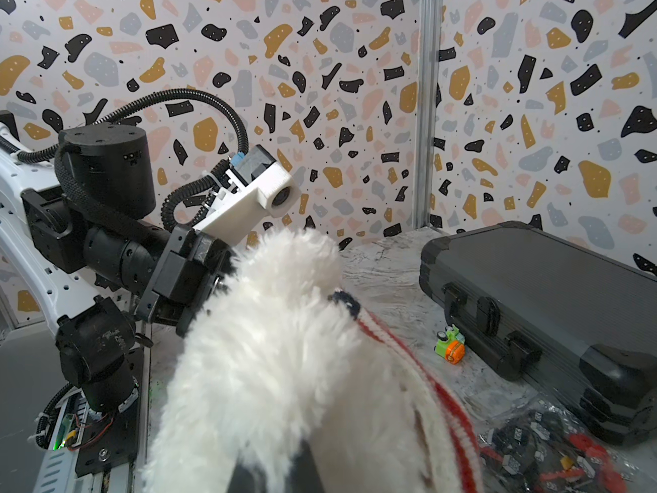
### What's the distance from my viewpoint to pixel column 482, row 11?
It's roughly 71.9cm from the lens.

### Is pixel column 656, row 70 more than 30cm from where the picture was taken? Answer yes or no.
yes

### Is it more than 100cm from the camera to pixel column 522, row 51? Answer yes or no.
no

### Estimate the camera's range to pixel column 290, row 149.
Approximately 78.5cm.

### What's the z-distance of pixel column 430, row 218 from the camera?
Maybe 98.6cm.

